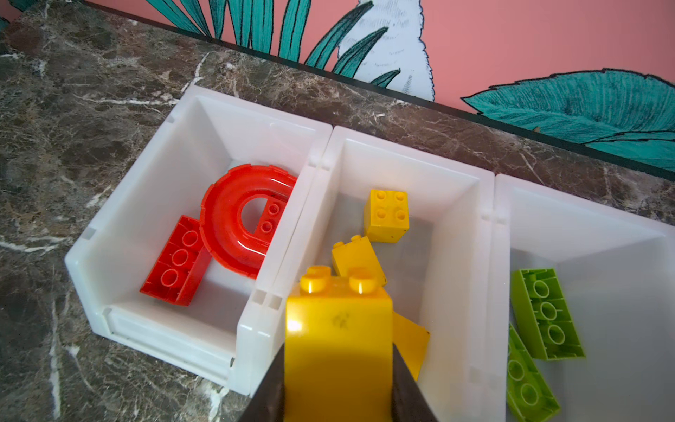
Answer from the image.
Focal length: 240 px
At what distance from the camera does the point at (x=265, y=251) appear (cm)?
19.7 cm
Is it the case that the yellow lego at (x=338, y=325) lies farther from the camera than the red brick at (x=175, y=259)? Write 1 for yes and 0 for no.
0
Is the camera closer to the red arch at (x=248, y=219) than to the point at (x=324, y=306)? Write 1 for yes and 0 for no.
0
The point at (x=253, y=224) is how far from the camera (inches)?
8.6 in
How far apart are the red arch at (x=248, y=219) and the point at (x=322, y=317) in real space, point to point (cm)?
16.7 cm
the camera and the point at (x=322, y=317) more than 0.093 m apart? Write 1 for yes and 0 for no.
0
